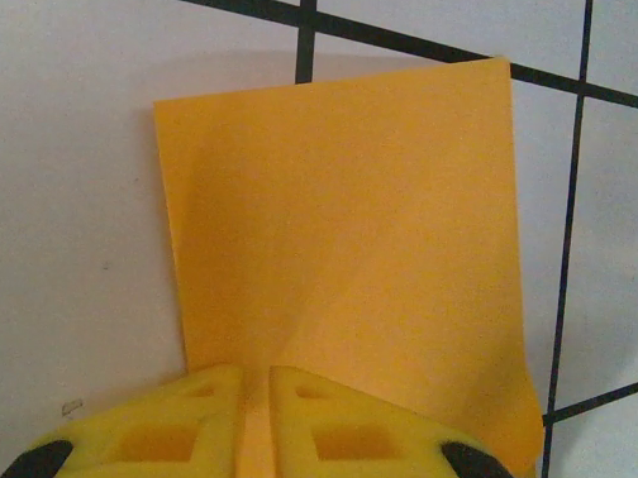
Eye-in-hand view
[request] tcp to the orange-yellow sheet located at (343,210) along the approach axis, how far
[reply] 2.3 centimetres
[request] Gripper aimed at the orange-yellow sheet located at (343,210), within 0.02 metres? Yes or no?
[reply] no
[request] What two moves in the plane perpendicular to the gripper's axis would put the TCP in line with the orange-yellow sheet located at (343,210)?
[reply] right: 1.8 centimetres, up: 2.6 centimetres
